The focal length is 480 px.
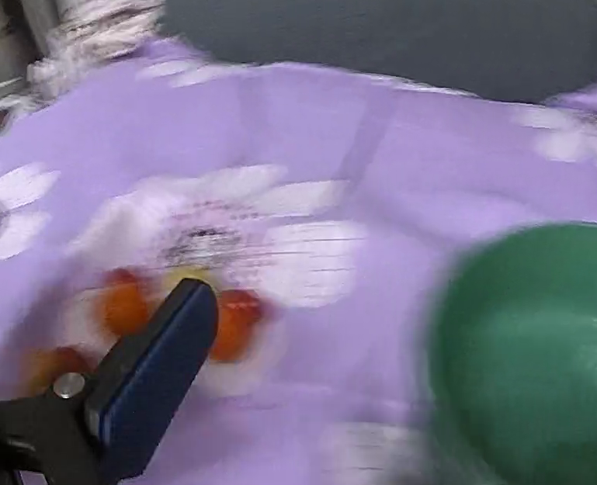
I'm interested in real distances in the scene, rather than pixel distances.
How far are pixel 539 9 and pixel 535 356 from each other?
1.586 ft

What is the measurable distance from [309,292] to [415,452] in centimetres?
14.7

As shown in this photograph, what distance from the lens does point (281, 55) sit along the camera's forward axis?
2.317 feet

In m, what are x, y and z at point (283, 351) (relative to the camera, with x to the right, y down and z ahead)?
(-0.012, 0.073, 0.314)

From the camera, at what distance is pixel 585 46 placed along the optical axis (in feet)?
1.666

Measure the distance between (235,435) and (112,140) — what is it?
0.397 meters

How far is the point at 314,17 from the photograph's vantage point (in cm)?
66.1

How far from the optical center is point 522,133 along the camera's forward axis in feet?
1.605

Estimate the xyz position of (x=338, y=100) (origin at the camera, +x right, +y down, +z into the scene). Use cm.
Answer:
(4.8, -17.7, 57.7)

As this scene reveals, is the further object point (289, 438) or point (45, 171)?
point (45, 171)

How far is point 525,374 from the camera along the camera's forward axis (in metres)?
0.270

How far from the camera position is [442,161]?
0.458 m

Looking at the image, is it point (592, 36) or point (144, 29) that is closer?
point (592, 36)

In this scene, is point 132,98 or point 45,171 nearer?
point 45,171

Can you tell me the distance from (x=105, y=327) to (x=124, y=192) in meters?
0.151

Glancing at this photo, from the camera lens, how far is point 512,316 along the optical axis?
290 millimetres

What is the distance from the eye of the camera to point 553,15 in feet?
1.675
